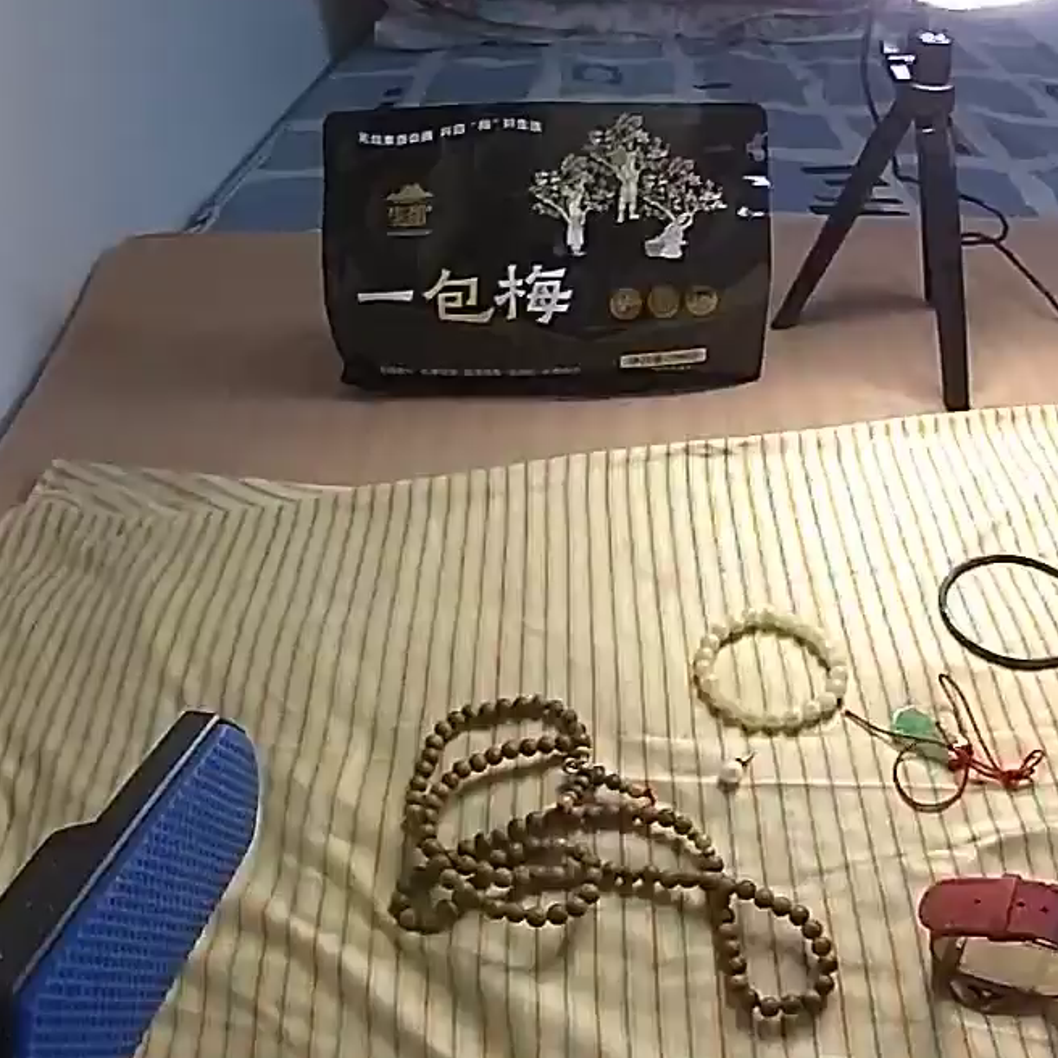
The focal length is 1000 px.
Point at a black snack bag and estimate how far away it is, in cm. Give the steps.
Position in the image: (500, 245)
Endpoints: (323, 247), (768, 247)
Span in the image = 768 − 323 = 445 px
Physical span ≈ 23.3 cm
Depth = focal length × physical span ÷ span in the image = 1000 × 23.3 ÷ 445 = 52.4 cm
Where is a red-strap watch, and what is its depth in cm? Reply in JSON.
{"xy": [1002, 937], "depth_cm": 23.9}
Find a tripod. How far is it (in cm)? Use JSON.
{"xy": [921, 108], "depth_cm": 48.8}
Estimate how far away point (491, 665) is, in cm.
37.9
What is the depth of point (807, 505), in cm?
45.8
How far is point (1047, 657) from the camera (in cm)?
38.2
